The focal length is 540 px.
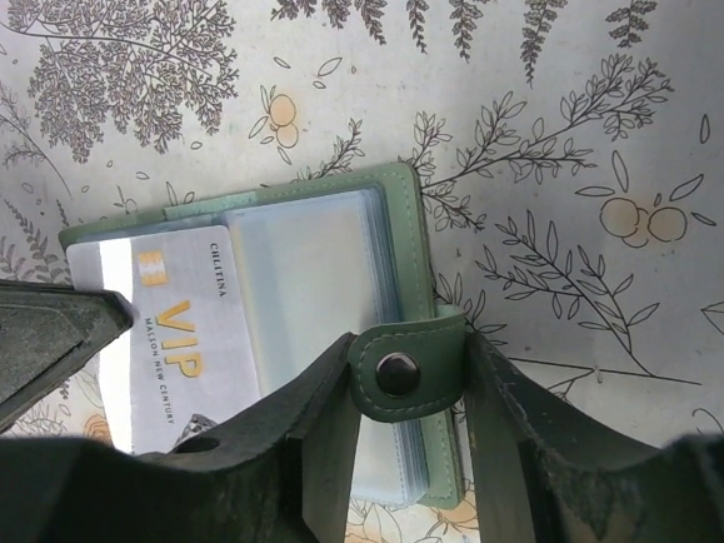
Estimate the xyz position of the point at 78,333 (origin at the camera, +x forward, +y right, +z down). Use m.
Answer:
(0.185, -0.092, 0.020)

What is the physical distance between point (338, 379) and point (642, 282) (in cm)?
7.4

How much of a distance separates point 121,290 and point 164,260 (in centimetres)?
2.4

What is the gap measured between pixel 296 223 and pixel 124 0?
0.364ft

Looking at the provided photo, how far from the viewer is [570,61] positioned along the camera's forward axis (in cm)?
12.2

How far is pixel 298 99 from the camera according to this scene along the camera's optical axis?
0.548 ft

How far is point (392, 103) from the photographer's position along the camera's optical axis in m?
0.15

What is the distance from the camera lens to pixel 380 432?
0.16m

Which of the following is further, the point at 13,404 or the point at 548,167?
the point at 13,404

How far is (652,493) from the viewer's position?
1.39 inches

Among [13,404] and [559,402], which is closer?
[559,402]

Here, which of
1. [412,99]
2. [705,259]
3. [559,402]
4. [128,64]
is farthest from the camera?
[128,64]

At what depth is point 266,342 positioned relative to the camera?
18.1 centimetres

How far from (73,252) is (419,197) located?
0.441ft

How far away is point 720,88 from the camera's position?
0.349 feet

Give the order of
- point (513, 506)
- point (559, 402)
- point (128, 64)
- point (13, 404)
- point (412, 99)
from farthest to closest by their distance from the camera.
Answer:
point (128, 64) > point (13, 404) > point (412, 99) > point (559, 402) > point (513, 506)

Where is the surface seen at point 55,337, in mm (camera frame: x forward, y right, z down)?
(184, -99, 21)

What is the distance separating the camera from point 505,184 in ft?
0.45

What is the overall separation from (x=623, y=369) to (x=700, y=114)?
0.202ft

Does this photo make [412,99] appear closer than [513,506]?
No

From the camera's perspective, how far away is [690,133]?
4.37 inches

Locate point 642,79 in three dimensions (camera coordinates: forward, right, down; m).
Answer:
(0.114, 0.062, -0.043)

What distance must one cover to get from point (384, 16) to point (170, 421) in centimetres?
16.4
